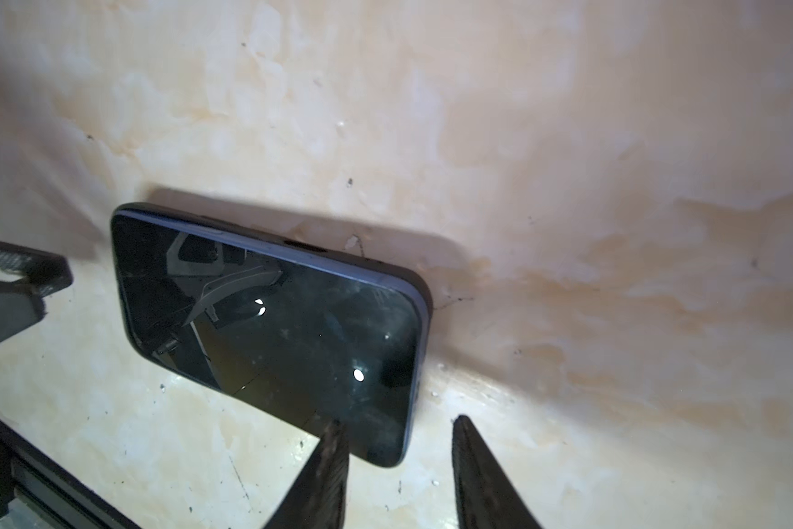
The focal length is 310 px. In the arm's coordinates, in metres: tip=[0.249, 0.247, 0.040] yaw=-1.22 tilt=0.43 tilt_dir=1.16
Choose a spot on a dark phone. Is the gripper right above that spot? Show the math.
Dark phone: pixel (294, 325)
Where the gripper would land: (409, 401)
Gap right in the image ≈ -0.046 m
Gap up in the image ≈ 0.023 m
Image right, in the arm's axes = (cos(yaw), sin(yaw)) = (cos(-1.22), sin(-1.22)) = (0.344, -0.939)
Image up, in the arm's axes = (-sin(yaw), cos(yaw)) = (0.939, 0.344)
Move = gap right * image right + gap up * image up = -0.046 * (0.344, -0.939) + 0.023 * (0.939, 0.344) = (0.006, 0.051) m
Target = tip + move = (0.249, 0.247) + (0.006, 0.051) = (0.255, 0.298) m
Length of the move = sqrt(0.006^2 + 0.051^2) = 0.051 m
Lined up (within 0.02 m)? 0.051 >= 0.02, so no
